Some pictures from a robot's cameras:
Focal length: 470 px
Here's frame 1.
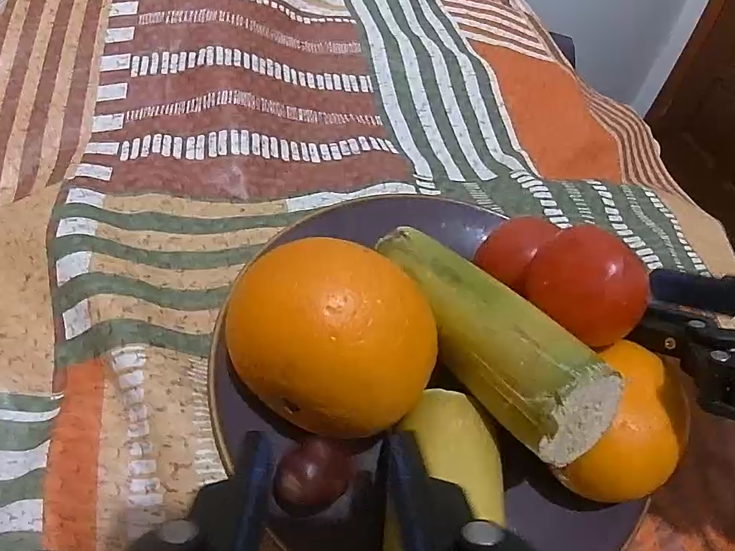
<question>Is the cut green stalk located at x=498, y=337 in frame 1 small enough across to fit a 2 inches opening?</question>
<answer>yes</answer>
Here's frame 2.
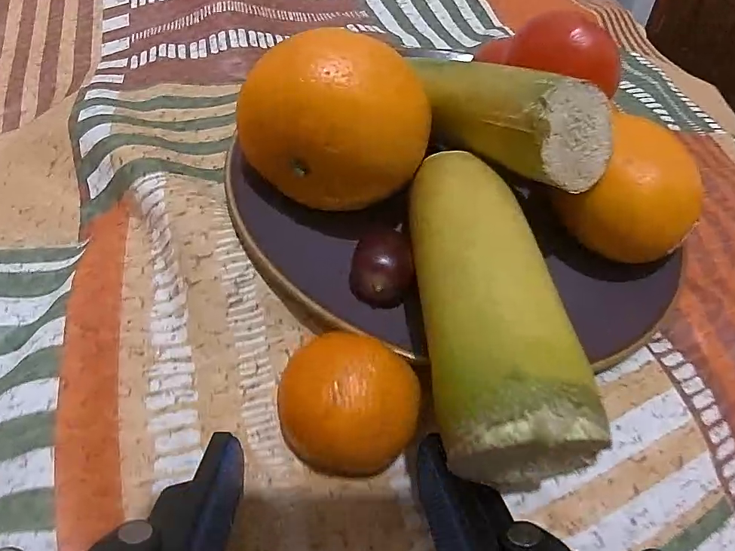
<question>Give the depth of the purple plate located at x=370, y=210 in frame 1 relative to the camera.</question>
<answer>From where the picture was taken, the purple plate located at x=370, y=210 in frame 1 is about 8.5 inches away.</answer>
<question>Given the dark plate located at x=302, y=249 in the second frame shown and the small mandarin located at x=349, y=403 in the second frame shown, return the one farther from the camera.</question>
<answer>Between the dark plate located at x=302, y=249 in the second frame shown and the small mandarin located at x=349, y=403 in the second frame shown, the one lying at greater depth is the dark plate.</answer>
